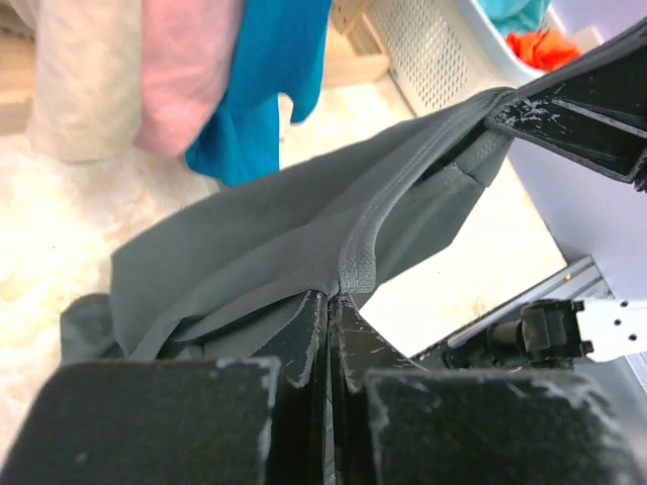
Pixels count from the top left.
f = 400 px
The point at 58,31 — depth? Reply in plain English.
The point at 58,31 lies at roughly 19.2 centimeters from the camera.
Tell me the distance between the camera and the point at 607,195. Reply in plain English.
Relative to the camera, the point at 607,195 sits at a depth of 68.8 centimeters.
Where along the depth axis is the point at 439,19, counting from the camera? Reply in plain English.
The range from the camera to the point at 439,19 is 57.0 centimeters.
